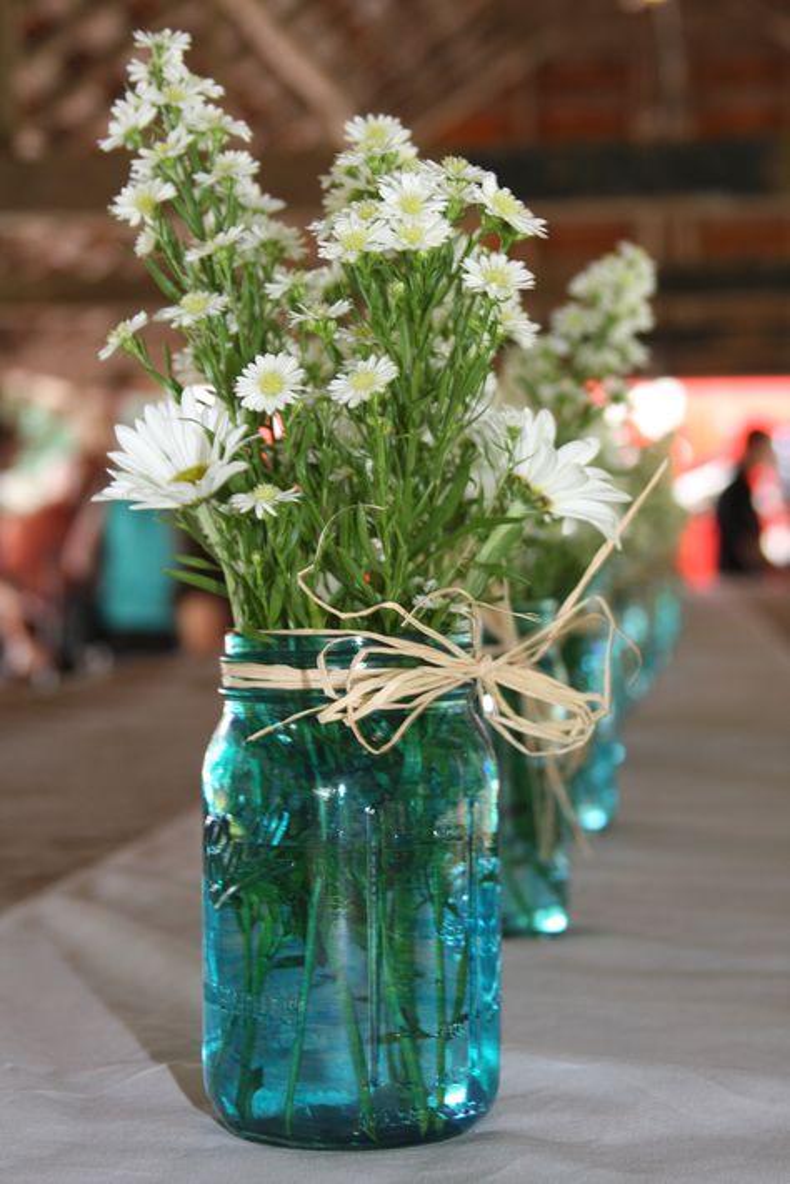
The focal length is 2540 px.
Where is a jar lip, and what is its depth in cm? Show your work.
Position in the image: (315, 645)
Opposite edges: (225, 650), (470, 641)
Span in the image = √((470 - 225)² + (650 - 641)²) = 245 px
Real span ≈ 6.4 cm
Depth = focal length · real span / span in the image = 2540 · 6.4 / 245 = 66.4 cm
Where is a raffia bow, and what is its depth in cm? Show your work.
Position in the image: (449, 668)
Opposite edges: (225, 685), (609, 655)
Span in the image = √((609 - 225)² + (685 - 655)²) = 385 px
Real span ≈ 10.1 cm
Depth = focal length · real span / span in the image = 2540 · 10.1 / 385 = 66.6 cm
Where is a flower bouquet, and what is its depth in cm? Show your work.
Position in the image: (344, 598)
Opposite edges: (185, 40), (385, 1139)
Span in the image = √((385 - 185)² + (1139 - 40)²) = 1117 px
Real span ≈ 29.2 cm
Depth = focal length · real span / span in the image = 2540 · 29.2 / 1117 = 66.4 cm
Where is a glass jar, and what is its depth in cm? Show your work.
Position in the image: (349, 920)
Opposite edges: (324, 640), (364, 1144)
Span in the image = √((364 - 324)² + (1144 - 640)²) = 506 px
Real span ≈ 13.1 cm
Depth = focal length · real span / span in the image = 2540 · 13.1 / 506 = 65.8 cm
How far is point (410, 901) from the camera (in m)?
0.655
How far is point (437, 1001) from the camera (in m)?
0.656
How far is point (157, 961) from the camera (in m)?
0.853
